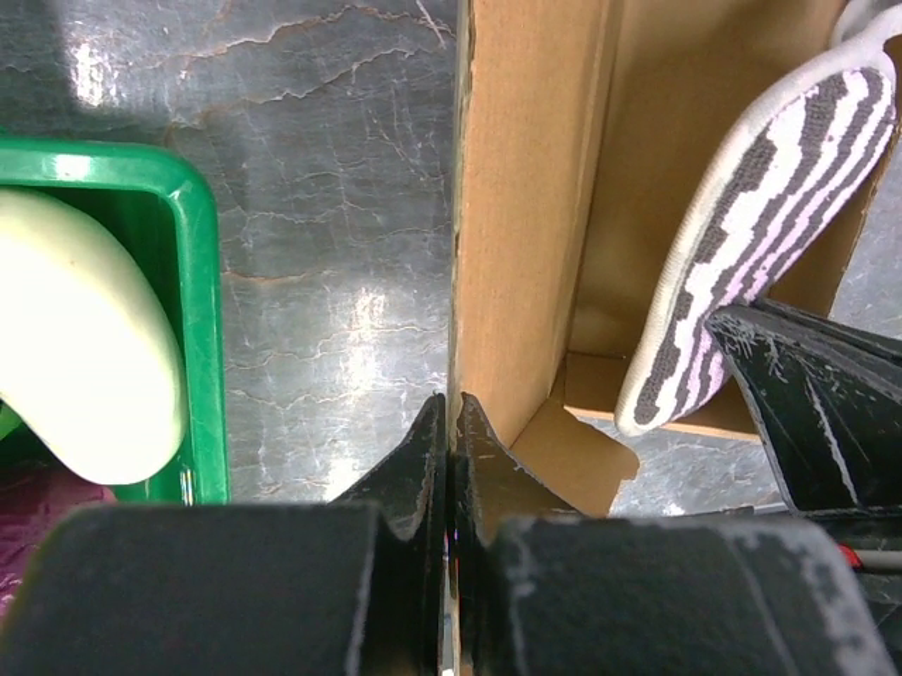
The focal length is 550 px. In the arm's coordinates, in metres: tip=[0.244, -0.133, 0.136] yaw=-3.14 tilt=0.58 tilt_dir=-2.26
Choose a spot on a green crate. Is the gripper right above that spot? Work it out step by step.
Green crate: at (164, 203)
Where the gripper would land: (346, 276)
Gap right in the picture ≈ -0.064 m
Gap up in the picture ≈ 0.049 m
Picture right, in the arm's axes = (cos(yaw), sin(yaw)) = (cos(-3.14), sin(-3.14)) = (-1.000, -0.002)
Picture up, in the arm's axes = (-sin(yaw), cos(yaw)) = (0.002, -1.000)
Move = gap right × picture right + gap up × picture up = -0.064 × (-1.000, -0.002) + 0.049 × (0.002, -1.000) = (0.064, -0.049) m
New position = tip + move = (0.244, -0.133) + (0.064, -0.049) = (0.308, -0.182) m
Length of the move = √(0.064² + (-0.049)²) = 0.081 m
Lined up (within 0.02 m)? 0.081 ≥ 0.02, so no
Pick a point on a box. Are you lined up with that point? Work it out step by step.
Box: at (599, 104)
Where the gripper would land: (346, 276)
Gap right in the picture ≈ 0.118 m
Gap up in the picture ≈ 0.073 m
Picture right, in the arm's axes = (cos(yaw), sin(yaw)) = (cos(-3.14), sin(-3.14)) = (-1.000, -0.002)
Picture up, in the arm's axes = (-sin(yaw), cos(yaw)) = (0.002, -1.000)
Move = gap right × picture right + gap up × picture up = 0.118 × (-1.000, -0.002) + 0.073 × (0.002, -1.000) = (-0.118, -0.073) m
New position = tip + move = (0.244, -0.133) + (-0.118, -0.073) = (0.126, -0.206) m
Length of the move = √((-0.118)² + (-0.073)²) = 0.139 m
Lined up (within 0.02 m)? 0.139 ≥ 0.02, so no
